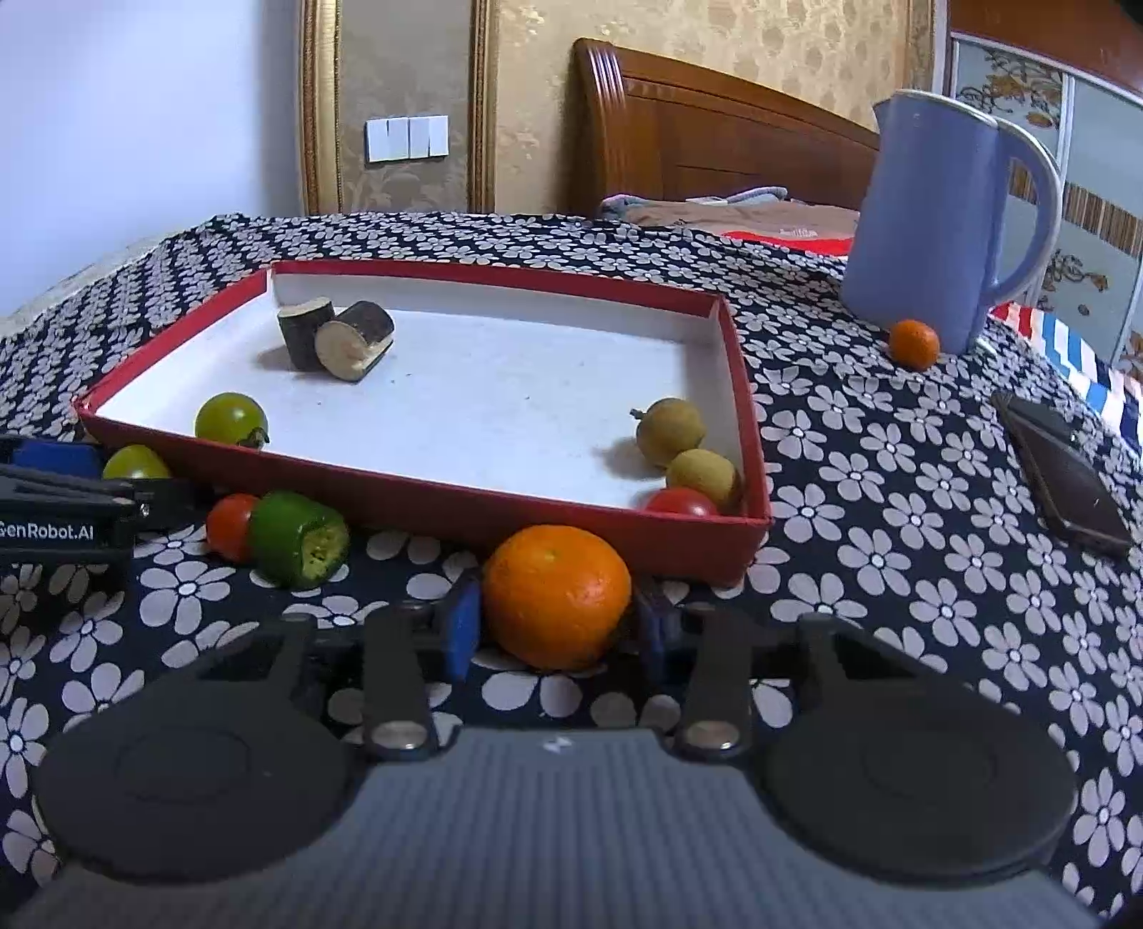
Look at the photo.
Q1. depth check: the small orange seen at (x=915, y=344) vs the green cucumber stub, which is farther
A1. small orange

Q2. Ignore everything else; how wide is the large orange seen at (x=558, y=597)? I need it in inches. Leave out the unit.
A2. 1.5

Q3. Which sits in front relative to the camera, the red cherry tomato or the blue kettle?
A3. red cherry tomato

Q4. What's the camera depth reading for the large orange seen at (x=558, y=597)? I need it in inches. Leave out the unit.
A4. 4.8

